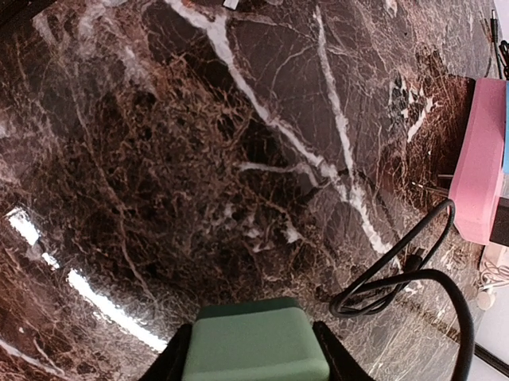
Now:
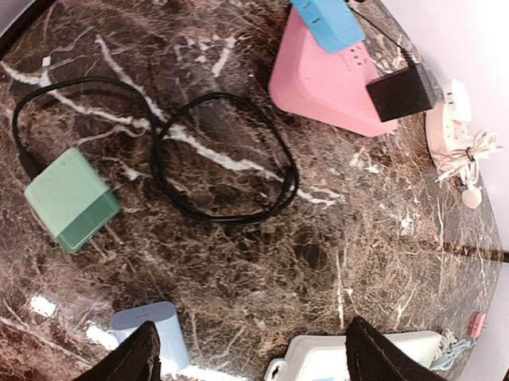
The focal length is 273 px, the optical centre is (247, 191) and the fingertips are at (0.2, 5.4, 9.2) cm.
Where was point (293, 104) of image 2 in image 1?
[465, 215]
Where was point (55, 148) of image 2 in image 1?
[201, 161]
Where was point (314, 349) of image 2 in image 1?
out of view
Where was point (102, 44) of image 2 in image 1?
[320, 25]
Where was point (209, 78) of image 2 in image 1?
[403, 142]
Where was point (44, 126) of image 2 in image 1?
[193, 114]
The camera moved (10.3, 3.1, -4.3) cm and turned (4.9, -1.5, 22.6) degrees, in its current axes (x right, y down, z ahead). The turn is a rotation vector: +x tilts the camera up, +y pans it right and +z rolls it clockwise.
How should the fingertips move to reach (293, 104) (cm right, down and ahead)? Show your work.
Same point in image 1: (465, 215)
Lens distortion: too large to triangulate
Estimated depth ≈ 17.1 cm
Right of the camera ≈ 3.0 cm
Down from the camera ≈ -5.7 cm
Offset = (right, down, depth) - fingertips = (3.0, -5.7, 17.1) - (0.2, 5.4, 9.2) = (2.8, -11.1, 7.9) cm
Between the fingers? no
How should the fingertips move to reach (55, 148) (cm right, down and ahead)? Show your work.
Same point in image 1: (201, 161)
Lens distortion: too large to triangulate
Estimated depth ≈ 13.8 cm
Right of the camera ≈ -11.9 cm
Down from the camera ≈ -2.7 cm
Offset = (right, down, depth) - fingertips = (-11.9, -2.7, 13.8) - (0.2, 5.4, 9.2) = (-12.1, -8.1, 4.6) cm
Between the fingers? no
